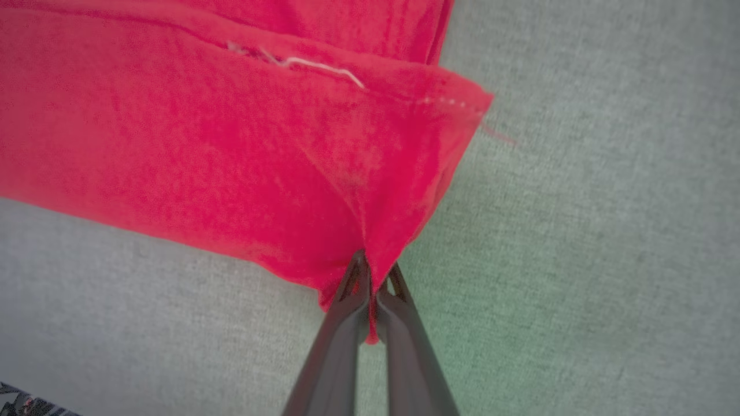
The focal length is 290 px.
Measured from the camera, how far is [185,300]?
11.9 cm

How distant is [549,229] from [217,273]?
13.0 centimetres

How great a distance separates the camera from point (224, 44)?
0.322ft

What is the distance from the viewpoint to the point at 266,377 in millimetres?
123

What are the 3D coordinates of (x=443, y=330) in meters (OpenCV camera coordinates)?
(0.029, 0.040, 0.112)

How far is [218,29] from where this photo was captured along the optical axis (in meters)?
0.097

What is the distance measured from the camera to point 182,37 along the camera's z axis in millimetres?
99

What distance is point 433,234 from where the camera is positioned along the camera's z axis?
0.107 metres

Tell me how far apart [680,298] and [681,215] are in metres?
0.033

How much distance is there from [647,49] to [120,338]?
24.3 centimetres

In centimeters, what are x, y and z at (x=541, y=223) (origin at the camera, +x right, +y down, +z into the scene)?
(6.2, -0.2, 10.3)

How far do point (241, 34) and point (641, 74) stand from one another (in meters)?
0.140

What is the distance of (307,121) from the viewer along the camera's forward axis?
101 millimetres

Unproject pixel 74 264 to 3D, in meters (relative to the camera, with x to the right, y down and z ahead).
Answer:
(-0.131, 0.016, 0.121)

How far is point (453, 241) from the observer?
0.349 feet

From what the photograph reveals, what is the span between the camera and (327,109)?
10.0 cm

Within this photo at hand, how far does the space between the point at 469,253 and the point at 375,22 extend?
8.7cm

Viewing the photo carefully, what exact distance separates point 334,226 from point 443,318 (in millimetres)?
56
